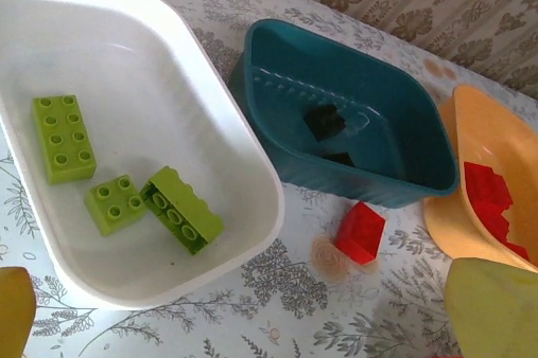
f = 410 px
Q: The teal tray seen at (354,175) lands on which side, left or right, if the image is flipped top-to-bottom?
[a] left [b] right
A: [b]
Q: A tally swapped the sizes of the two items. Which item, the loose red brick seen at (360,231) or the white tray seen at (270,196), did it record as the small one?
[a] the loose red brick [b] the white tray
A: [b]
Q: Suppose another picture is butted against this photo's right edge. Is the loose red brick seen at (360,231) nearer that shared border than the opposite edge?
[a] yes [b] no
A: [a]
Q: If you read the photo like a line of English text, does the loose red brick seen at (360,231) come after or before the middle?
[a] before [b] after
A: [b]
